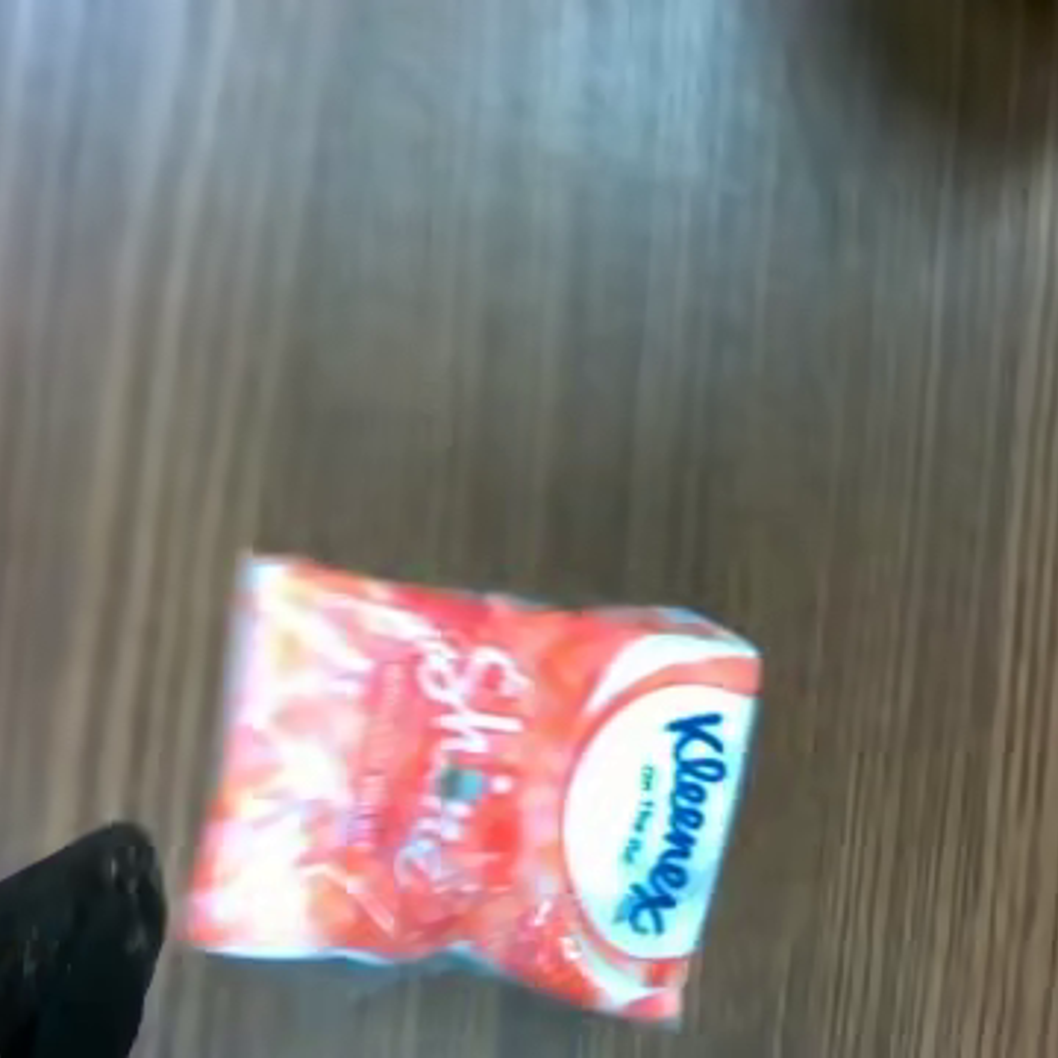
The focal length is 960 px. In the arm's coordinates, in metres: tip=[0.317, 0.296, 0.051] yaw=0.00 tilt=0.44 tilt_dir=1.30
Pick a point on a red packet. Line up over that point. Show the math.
Red packet: at (489, 745)
Spot straight below the gripper: (593, 798)
Gap right in the picture ~ -0.013 m
Gap up in the picture ~ 0.007 m
Picture right, in the arm's axes = (cos(yaw), sin(yaw)) = (cos(0.00), sin(0.00)) = (1.000, 0.000)
Picture up, in the arm's axes = (-sin(yaw), cos(yaw)) = (0.000, 1.000)
Move = gap right * picture right + gap up * picture up = -0.013 * (1.000, 0.000) + 0.007 * (0.000, 1.000) = (-0.013, 0.007) m
Goal = tip + move = (0.317, 0.296) + (-0.013, 0.007) = (0.304, 0.303) m
Distance to move = sqrt((-0.013)**2 + 0.007**2) = 0.015 m
Lined up to begin with (within 0.02 m)? 0.015 < 0.02, so yes
